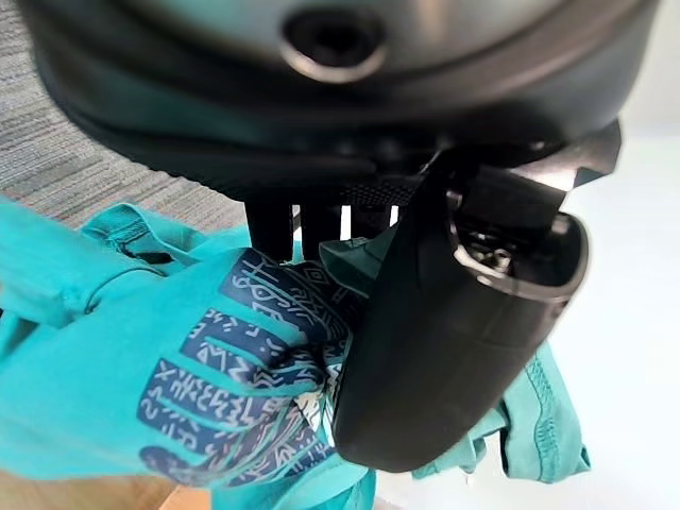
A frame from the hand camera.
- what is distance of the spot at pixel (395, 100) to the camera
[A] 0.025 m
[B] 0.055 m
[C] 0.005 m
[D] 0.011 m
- B
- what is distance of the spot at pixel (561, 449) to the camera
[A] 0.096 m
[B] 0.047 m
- A
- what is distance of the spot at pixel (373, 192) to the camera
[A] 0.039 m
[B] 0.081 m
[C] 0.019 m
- B
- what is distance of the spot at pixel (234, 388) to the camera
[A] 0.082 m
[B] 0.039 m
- A
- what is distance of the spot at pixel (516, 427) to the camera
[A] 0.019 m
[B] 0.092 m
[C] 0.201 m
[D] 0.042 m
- B
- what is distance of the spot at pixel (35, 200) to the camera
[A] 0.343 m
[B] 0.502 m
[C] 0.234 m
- B
